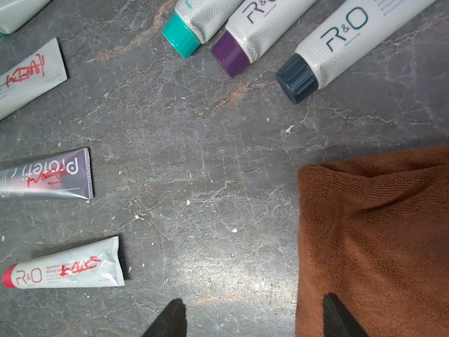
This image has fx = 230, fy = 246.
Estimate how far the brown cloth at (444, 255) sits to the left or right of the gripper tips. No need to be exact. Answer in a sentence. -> The off-center distance of the brown cloth at (444, 255) from the gripper centerline is 12 cm right.
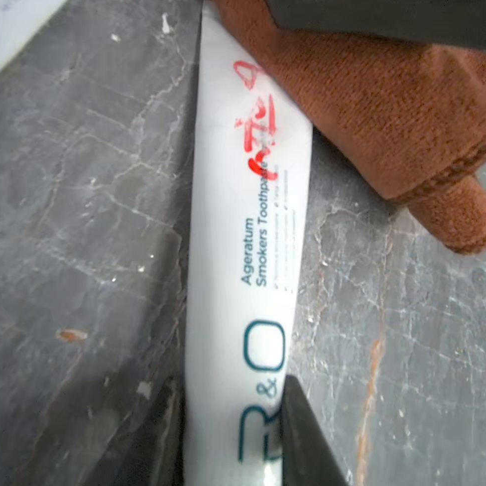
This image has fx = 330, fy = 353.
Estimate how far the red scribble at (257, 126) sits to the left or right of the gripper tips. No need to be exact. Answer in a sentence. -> The off-center distance of the red scribble at (257, 126) from the gripper centerline is 1 cm right.
